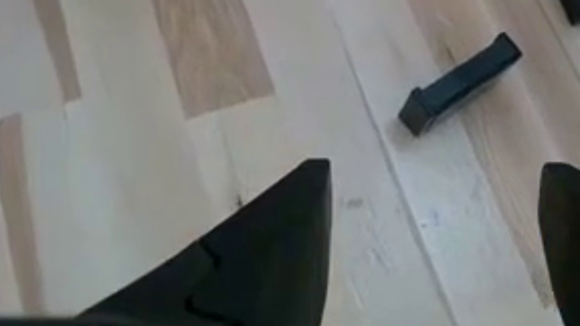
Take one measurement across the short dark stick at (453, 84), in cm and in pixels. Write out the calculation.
True size ≈ 6.9 cm
Endpoints: (402, 123), (510, 41)
Size in pixels = √((510 - 402)² + (123 - 41)²) = 136 px
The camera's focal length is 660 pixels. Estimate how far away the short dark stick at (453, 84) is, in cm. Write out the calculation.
Distance from the camera = focal length × true size / size in pixels = 660 × 6.9 / 136 = 33.5 cm
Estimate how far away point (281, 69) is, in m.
0.344
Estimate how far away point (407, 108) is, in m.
0.331
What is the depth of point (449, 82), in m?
0.320
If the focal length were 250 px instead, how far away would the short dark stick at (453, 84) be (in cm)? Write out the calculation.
Distance from the camera = focal length × true size / size in pixels = 250 × 6.9 / 136 = 12.7 cm
